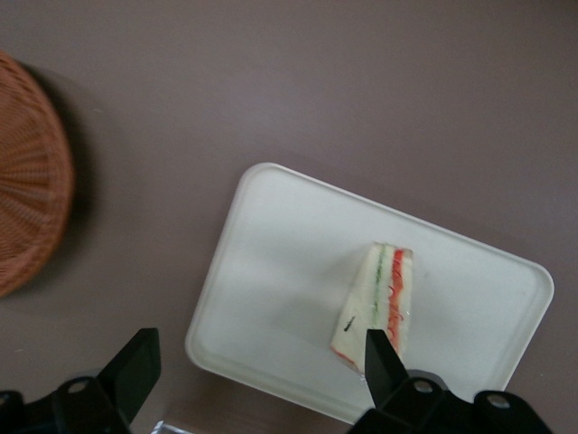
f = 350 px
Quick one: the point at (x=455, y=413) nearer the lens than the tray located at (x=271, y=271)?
yes
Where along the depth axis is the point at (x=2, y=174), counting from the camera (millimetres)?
405 mm
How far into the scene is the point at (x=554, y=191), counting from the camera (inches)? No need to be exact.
15 in
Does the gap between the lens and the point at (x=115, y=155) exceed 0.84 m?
no
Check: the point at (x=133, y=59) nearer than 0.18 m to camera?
no
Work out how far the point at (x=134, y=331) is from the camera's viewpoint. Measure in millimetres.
440 mm
